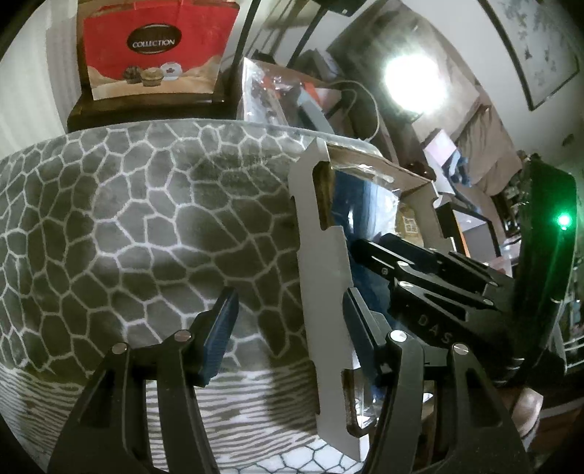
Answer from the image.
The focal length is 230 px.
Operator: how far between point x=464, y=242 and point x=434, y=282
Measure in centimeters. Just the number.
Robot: 25.4
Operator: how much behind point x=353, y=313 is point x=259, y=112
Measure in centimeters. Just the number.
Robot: 36.5
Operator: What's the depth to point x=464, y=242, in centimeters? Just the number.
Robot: 27.6
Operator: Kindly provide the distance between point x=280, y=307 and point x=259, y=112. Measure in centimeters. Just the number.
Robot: 45.6
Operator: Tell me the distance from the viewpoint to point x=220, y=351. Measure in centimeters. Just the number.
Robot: 8.4
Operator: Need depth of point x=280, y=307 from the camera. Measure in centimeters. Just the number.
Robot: 17.6
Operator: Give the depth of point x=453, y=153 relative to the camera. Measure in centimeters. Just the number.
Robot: 83.3
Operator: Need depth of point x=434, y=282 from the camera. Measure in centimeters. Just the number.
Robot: 10.6
